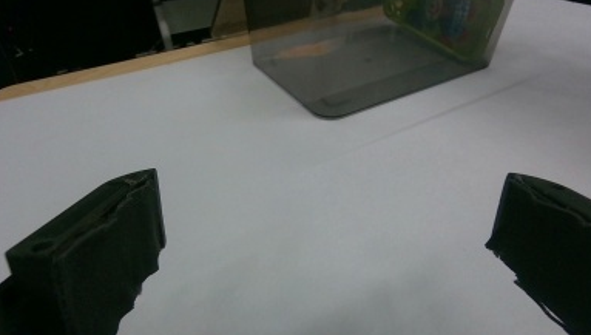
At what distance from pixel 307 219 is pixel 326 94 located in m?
0.118

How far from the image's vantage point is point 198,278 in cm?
18.0

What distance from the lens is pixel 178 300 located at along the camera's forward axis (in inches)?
6.75

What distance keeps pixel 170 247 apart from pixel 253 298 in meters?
0.062

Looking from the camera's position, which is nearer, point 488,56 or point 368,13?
point 368,13

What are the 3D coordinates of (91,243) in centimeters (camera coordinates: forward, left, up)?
(6.1, 3.7, -1.4)

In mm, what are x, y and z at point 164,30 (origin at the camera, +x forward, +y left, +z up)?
(1571, 615, 643)

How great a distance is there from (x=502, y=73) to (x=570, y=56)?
101 mm

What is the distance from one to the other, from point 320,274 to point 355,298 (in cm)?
2.2

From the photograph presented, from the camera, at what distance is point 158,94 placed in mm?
342

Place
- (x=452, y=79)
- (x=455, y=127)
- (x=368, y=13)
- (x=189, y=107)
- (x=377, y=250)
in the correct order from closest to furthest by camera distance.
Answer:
1. (x=377, y=250)
2. (x=368, y=13)
3. (x=455, y=127)
4. (x=189, y=107)
5. (x=452, y=79)

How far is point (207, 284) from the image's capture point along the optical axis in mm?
177

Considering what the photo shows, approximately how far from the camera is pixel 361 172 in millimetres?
241

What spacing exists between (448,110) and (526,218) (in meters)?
0.247

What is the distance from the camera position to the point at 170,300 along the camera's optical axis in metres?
0.172

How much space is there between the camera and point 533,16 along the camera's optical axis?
0.484m

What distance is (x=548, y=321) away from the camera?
156mm

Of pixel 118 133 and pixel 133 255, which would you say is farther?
pixel 118 133

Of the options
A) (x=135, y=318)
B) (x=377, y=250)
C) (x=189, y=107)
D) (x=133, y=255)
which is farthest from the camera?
(x=189, y=107)

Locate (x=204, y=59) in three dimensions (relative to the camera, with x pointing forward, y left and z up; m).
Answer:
(0.406, 0.110, 0.130)

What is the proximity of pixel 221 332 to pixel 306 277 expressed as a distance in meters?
0.050

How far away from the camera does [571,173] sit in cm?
23.2

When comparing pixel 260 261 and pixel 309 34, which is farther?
pixel 309 34
